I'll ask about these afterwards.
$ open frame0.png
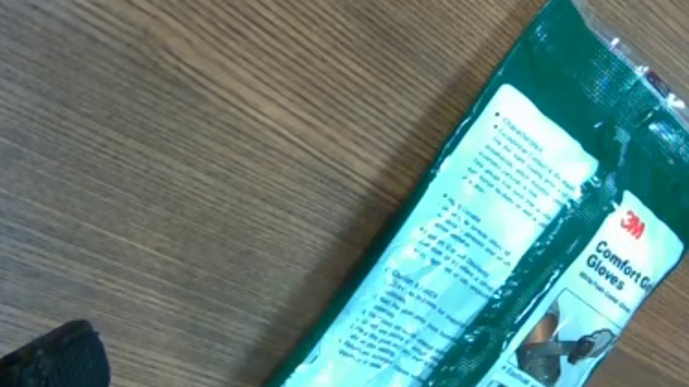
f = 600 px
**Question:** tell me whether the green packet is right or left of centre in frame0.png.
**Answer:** right

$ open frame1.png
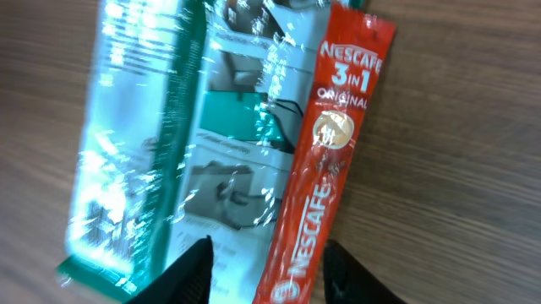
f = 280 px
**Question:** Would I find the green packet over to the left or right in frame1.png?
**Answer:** left

